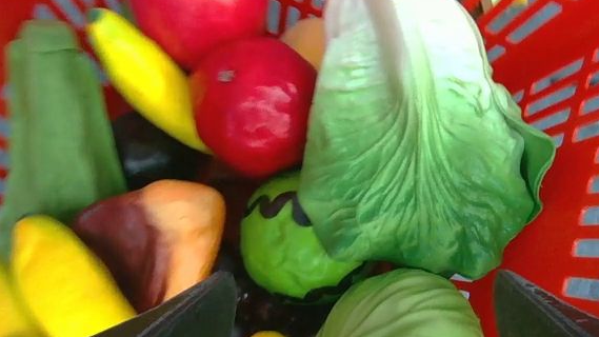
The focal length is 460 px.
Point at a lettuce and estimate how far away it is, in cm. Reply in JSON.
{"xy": [427, 162], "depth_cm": 21.8}
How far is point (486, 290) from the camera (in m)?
0.258
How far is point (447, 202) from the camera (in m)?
0.224
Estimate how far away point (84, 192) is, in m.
0.241
